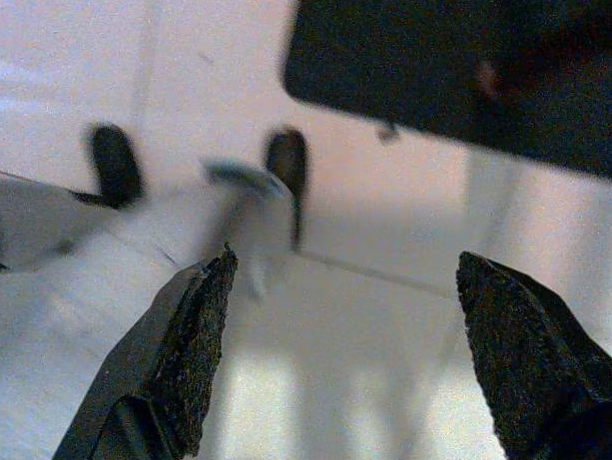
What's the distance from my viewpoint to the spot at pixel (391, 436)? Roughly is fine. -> 69 cm
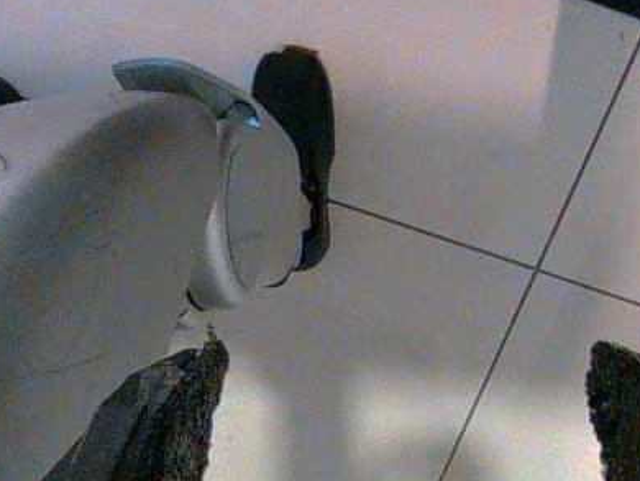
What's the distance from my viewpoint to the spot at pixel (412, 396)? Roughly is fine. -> 66 cm
